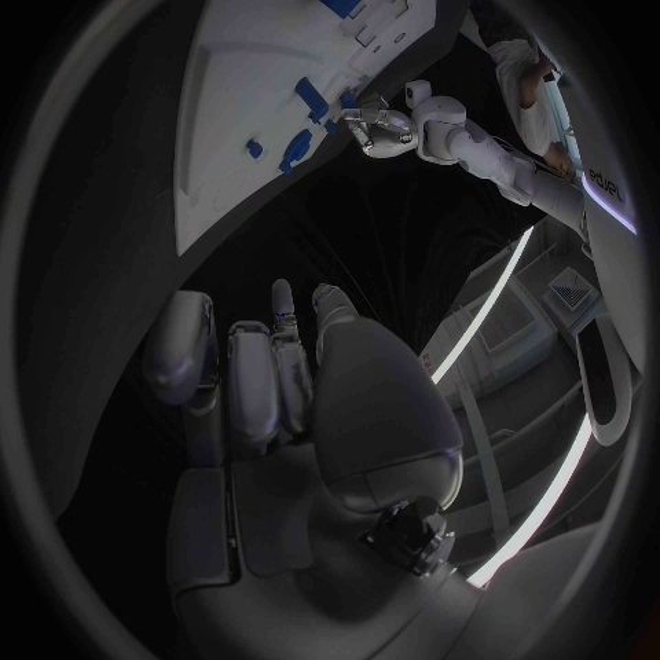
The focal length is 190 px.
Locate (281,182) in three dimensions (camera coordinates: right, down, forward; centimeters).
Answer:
(-10.6, -28.6, 39.3)

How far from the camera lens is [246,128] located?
0.123 meters

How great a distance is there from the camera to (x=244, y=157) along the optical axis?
15.8cm

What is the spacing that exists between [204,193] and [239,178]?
6.9 centimetres

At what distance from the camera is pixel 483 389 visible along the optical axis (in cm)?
174.9

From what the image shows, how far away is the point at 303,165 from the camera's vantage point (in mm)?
434

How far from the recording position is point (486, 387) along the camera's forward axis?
5.660 feet

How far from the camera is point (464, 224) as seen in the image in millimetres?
949

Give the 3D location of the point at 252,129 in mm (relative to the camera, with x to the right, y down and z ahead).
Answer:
(-69, -153, 131)

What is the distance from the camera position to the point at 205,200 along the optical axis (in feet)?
0.563

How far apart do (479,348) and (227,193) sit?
263.5cm

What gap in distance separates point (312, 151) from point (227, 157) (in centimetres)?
35.3

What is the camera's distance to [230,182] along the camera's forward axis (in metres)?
0.193

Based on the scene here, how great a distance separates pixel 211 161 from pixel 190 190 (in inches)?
1.03

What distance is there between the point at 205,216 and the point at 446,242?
1.263 m

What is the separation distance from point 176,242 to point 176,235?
0.052ft

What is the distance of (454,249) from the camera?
3.367ft

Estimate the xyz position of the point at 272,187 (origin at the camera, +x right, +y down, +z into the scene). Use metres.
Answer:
(-0.120, -0.262, 0.374)
